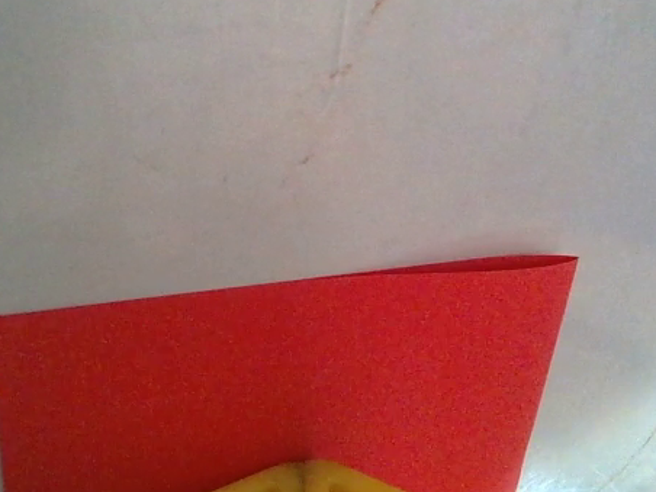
[request] Give me the direct distance from the point at (492,71) to the point at (214,412). Report lengths in cm. A rough figure will do. Return JSON.
[reply] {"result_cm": 7}
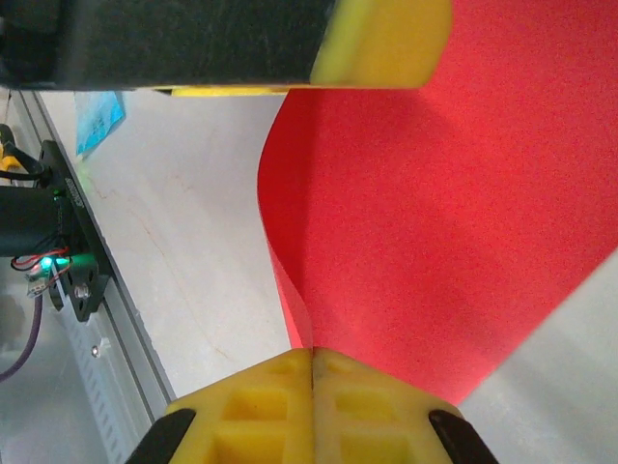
[request] Give me the direct distance from the point at (200,127) to the point at (549,304). Report lengths in cm. A rough figure will do. Return JSON.
[reply] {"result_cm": 19}
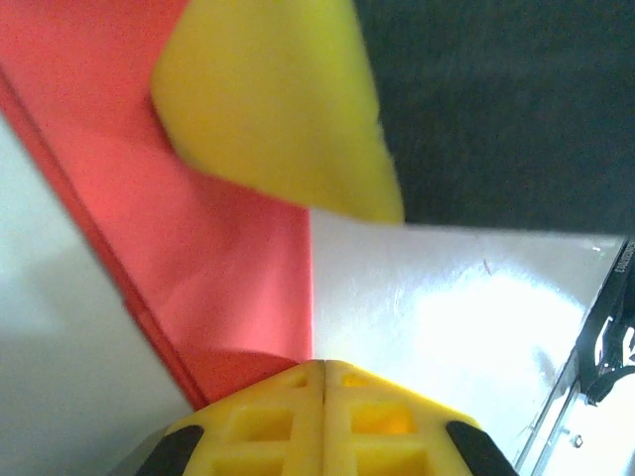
[request] Give me the direct distance from the point at (414,310) to the point at (206,172). Report lengths in cm. A rough figure will do. Return JSON.
[reply] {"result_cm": 9}
